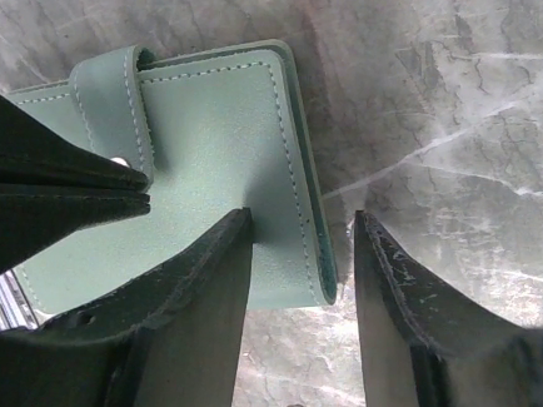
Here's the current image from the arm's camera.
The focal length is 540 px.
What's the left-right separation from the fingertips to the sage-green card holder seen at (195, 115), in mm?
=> 29 left
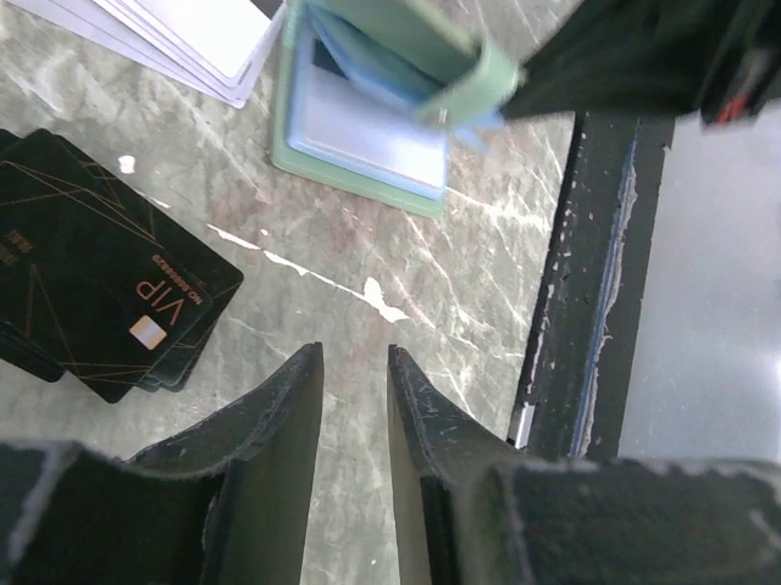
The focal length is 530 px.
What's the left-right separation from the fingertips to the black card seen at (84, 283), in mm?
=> 97 left
